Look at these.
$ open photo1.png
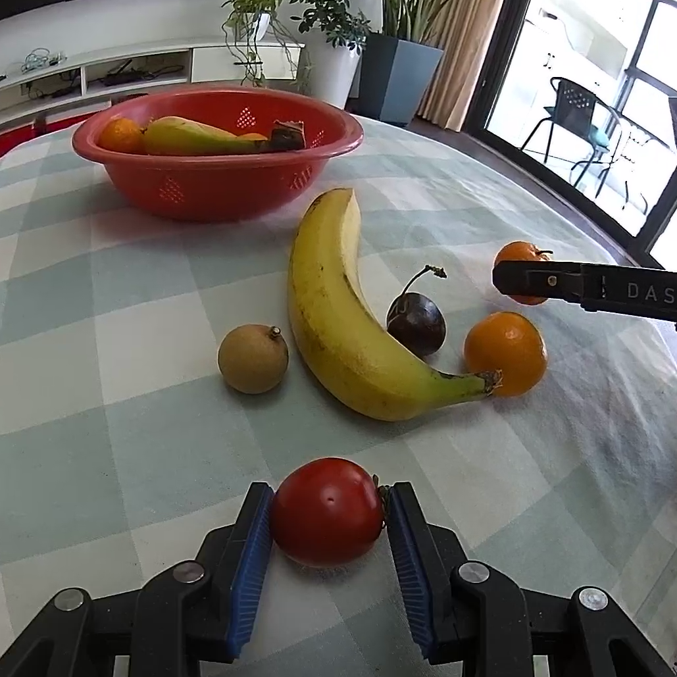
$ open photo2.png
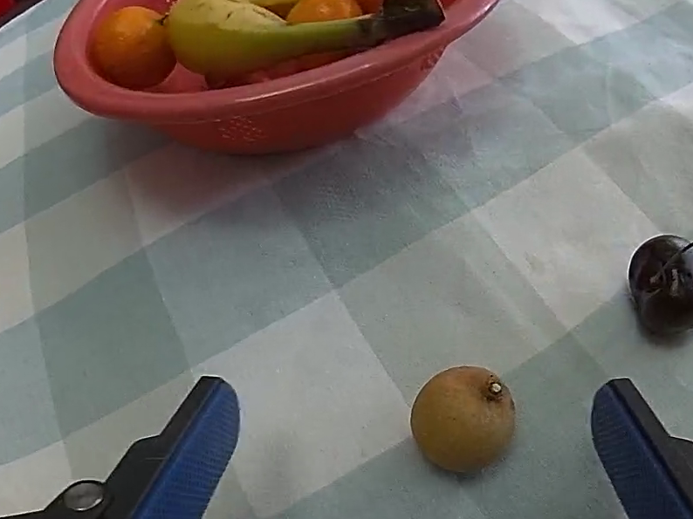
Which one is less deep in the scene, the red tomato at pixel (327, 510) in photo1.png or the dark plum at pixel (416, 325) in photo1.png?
The red tomato
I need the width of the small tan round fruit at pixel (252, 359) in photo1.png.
2.8cm
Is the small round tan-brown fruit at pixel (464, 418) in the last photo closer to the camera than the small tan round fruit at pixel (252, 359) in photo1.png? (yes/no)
Yes
